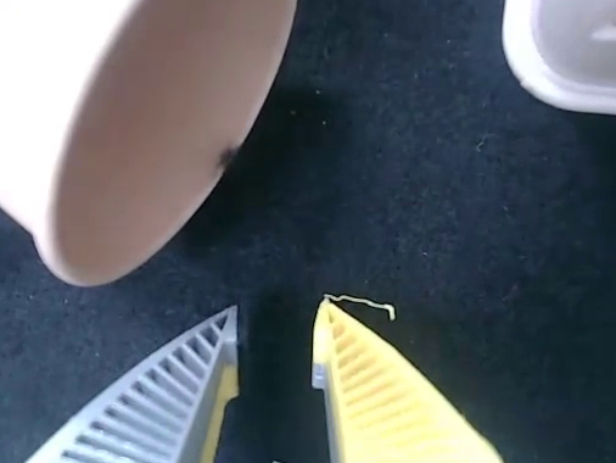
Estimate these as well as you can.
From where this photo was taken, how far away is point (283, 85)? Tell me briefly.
Looks like 14.5 cm.
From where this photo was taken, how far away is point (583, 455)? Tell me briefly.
Looks like 13.3 cm.
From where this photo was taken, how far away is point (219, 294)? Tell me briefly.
Looks like 13.9 cm.
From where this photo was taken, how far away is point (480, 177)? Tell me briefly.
Looks like 14.1 cm.
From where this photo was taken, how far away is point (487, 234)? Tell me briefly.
Looks like 13.9 cm.
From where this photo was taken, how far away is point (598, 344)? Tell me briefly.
Looks like 13.6 cm.
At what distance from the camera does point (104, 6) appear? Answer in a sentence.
I'd estimate 6.7 cm.
